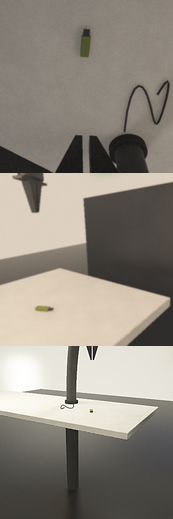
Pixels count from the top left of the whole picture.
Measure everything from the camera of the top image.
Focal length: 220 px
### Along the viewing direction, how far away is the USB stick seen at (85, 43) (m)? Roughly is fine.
Maybe 0.42 metres.

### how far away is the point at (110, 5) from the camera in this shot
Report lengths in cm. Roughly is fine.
Its depth is about 39 centimetres.

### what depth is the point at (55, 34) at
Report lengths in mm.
Close to 415 millimetres.

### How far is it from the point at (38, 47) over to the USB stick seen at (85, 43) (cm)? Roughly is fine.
The distance is about 9 centimetres.

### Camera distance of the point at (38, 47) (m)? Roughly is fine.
Estimated at 0.43 metres.

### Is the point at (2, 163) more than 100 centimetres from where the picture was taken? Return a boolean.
True

